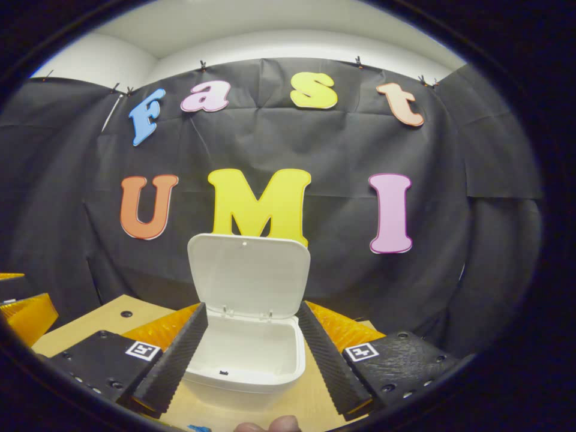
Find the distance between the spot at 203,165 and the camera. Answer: 64.6 cm.
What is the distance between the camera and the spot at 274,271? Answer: Depth: 27.8 cm.
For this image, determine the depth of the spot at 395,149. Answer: 59.9 cm, roughly.
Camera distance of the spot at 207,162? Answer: 64.5 cm, roughly.
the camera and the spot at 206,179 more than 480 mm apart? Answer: Yes
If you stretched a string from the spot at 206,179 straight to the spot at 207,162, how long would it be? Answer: Around 7.6 cm.
